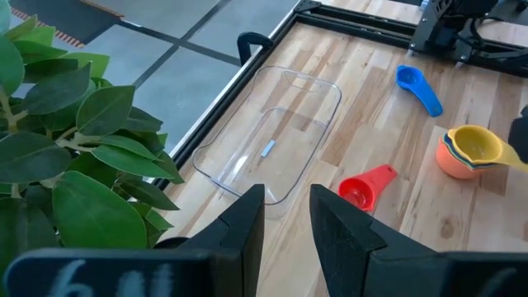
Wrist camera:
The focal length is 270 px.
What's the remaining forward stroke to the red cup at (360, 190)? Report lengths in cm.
31.9 centimeters

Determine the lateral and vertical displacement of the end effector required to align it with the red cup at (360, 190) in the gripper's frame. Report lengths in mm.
right 154 millimeters and down 168 millimeters

